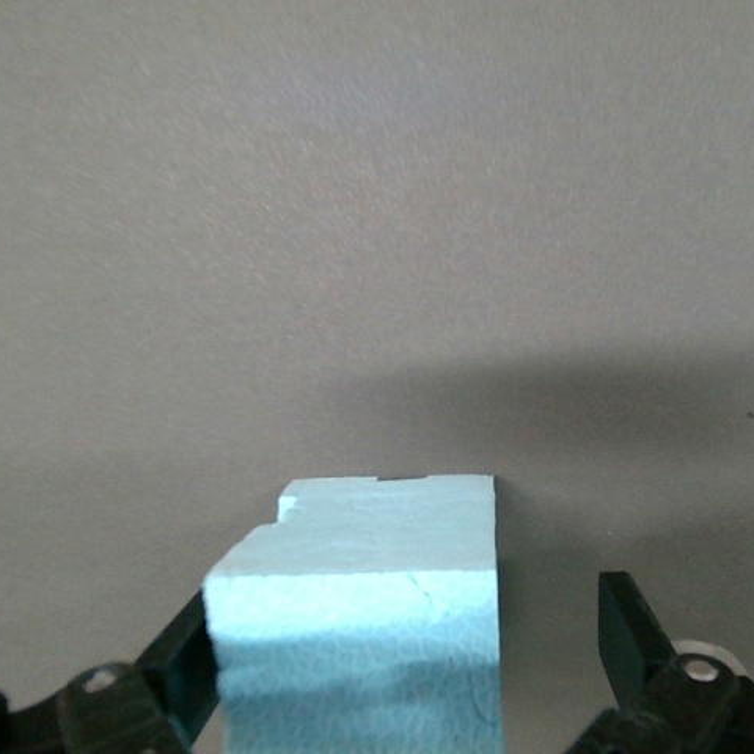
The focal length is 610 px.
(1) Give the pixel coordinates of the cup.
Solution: No cup in view.
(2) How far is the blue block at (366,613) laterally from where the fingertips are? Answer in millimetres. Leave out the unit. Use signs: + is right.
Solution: -7
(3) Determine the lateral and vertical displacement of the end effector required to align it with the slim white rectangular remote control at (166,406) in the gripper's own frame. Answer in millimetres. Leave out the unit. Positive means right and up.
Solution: Not found.
